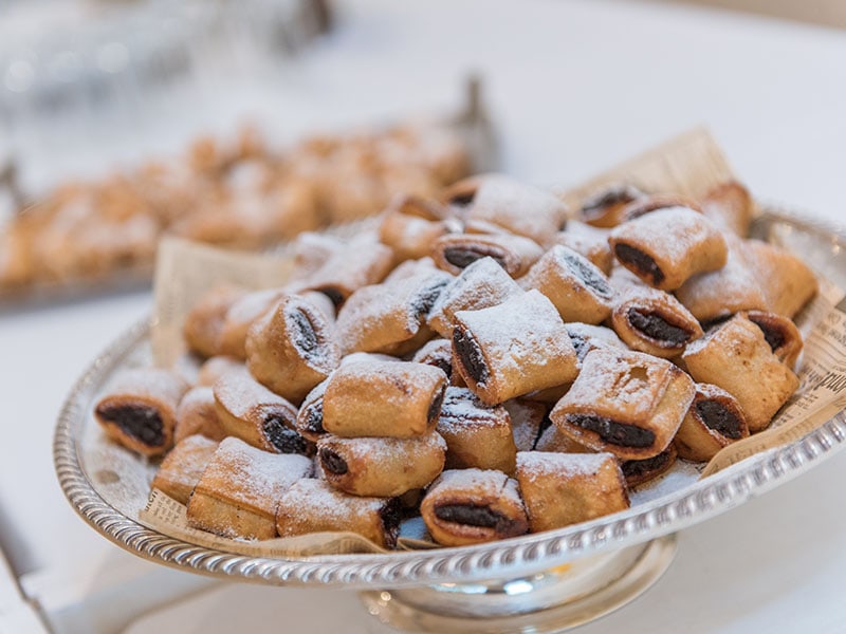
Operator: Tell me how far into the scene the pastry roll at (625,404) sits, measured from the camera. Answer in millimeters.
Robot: 455 mm from the camera.
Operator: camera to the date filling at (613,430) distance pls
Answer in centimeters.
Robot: It's 46.1 cm away.
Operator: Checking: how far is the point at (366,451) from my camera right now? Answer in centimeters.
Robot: I'd estimate 46.2 cm.
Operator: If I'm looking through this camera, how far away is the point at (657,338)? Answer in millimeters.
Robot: About 496 mm from the camera.
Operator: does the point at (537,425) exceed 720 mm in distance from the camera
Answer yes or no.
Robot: No
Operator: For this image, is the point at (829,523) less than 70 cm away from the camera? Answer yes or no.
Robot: Yes
